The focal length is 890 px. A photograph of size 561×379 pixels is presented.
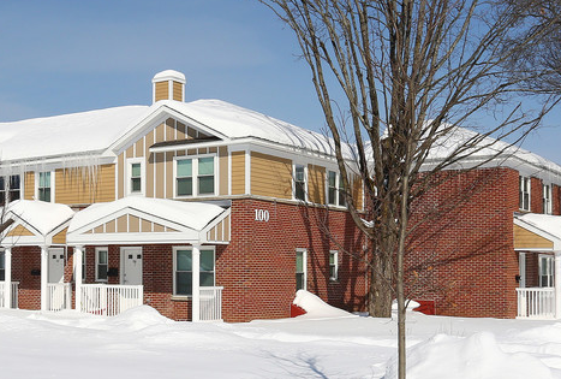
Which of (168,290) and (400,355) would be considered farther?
(168,290)

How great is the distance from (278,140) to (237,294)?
5.33m

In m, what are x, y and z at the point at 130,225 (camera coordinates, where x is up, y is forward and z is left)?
(-1.15, 28.02, 4.77)

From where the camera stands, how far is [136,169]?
31454 mm

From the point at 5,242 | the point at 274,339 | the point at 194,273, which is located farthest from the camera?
the point at 5,242

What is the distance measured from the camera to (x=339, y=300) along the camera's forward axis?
109 ft

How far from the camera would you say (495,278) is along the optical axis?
30.8 metres

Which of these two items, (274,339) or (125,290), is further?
(125,290)

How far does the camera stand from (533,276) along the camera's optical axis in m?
34.5

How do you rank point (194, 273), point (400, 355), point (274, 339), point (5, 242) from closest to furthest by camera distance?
point (400, 355), point (274, 339), point (194, 273), point (5, 242)

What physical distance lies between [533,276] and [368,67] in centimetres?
1375

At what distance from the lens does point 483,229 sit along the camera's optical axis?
31037 millimetres

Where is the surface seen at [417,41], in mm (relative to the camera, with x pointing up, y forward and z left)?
(2711, 16835, -2490)

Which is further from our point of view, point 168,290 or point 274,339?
point 168,290

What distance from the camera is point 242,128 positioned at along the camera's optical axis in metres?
29.0

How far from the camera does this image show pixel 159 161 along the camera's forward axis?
3075 centimetres

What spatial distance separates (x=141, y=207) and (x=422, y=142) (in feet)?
30.0

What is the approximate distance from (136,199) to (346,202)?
343 inches

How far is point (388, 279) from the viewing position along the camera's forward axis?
26.7 meters

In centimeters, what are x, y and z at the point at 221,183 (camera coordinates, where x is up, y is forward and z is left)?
(19, 2909, 194)

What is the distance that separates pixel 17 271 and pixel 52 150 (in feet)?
15.7

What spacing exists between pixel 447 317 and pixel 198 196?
9.05 m

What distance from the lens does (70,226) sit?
29570 mm
